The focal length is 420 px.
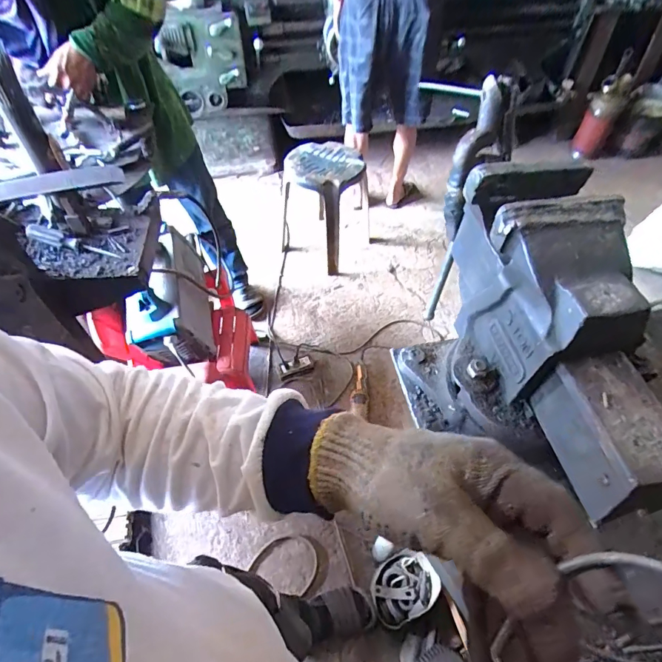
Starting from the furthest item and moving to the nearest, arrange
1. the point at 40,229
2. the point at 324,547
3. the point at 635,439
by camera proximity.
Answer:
1. the point at 324,547
2. the point at 40,229
3. the point at 635,439

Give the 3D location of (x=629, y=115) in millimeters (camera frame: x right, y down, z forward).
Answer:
(1573, -1133, 2207)

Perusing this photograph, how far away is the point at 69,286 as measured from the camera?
78.4cm

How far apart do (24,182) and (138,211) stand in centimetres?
19.5

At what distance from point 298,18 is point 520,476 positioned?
2.247 meters

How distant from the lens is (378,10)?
1.378m

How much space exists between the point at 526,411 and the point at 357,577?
36.54 inches

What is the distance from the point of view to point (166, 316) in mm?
1111

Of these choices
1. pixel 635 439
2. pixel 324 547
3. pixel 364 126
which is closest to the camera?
pixel 635 439

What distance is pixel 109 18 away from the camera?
0.804 metres

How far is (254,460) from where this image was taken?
26.1 centimetres

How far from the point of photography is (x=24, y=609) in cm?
15.6

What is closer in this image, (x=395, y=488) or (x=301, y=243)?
(x=395, y=488)

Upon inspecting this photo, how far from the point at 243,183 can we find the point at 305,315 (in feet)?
3.630

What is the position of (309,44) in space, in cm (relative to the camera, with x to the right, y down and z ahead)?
(-10.5, -142.7, 208.5)

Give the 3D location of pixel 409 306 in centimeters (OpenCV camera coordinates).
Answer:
(33.3, -10.6, 178.9)

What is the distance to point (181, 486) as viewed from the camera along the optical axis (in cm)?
29.3

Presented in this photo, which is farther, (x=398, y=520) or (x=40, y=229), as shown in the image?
(x=40, y=229)

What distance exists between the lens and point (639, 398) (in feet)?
1.123

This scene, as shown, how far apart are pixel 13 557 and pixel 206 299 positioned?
4.084 feet

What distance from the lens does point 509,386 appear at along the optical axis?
1.362 feet

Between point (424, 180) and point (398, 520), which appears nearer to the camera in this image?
point (398, 520)

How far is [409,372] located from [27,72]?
102.3 centimetres
